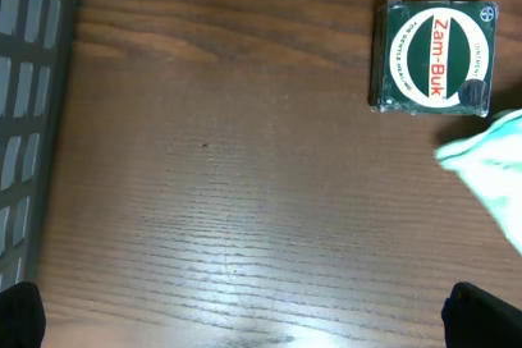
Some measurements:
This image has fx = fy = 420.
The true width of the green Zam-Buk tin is 6.5 centimetres.
